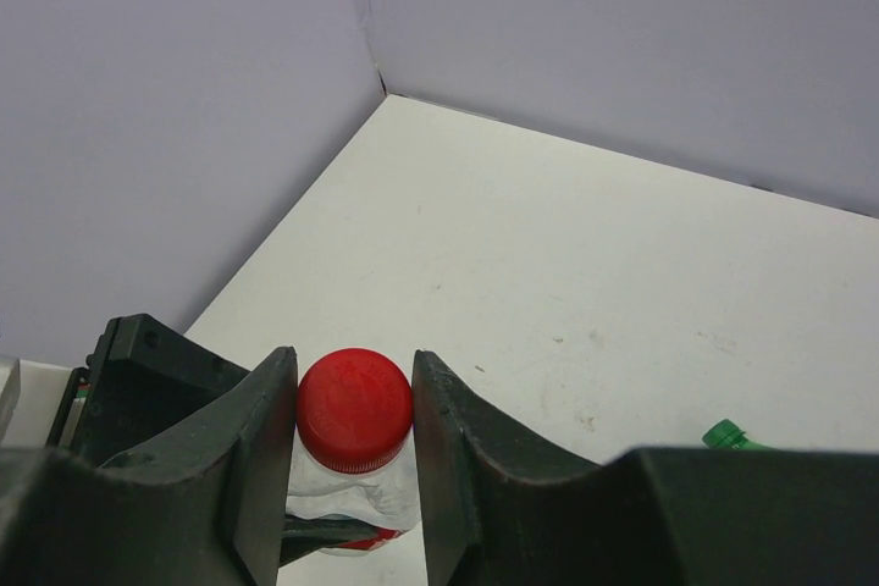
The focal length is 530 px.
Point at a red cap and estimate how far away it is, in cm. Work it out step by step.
Position in the image: (354, 408)
Edges: (354, 348), (354, 473)
Size in the image = 473 - 348 = 125 px
True size ≈ 3.0 cm
Distance from the camera = focal length · true size / size in the image = 530 · 3.0 / 125 = 12.7 cm
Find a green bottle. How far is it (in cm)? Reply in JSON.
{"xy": [722, 434], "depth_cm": 46.2}
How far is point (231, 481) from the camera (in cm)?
7.1
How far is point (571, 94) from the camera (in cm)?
67.4
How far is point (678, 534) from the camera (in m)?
0.030
